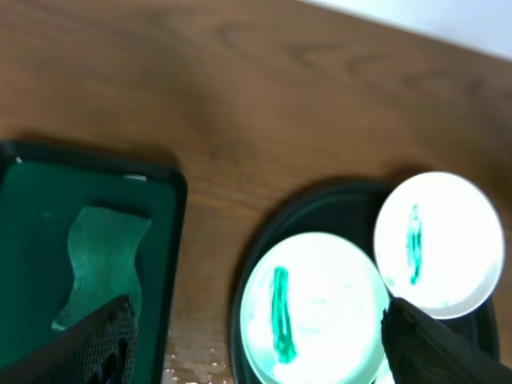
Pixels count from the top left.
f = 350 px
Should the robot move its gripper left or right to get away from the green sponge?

right

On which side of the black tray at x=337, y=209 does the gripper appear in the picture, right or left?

left

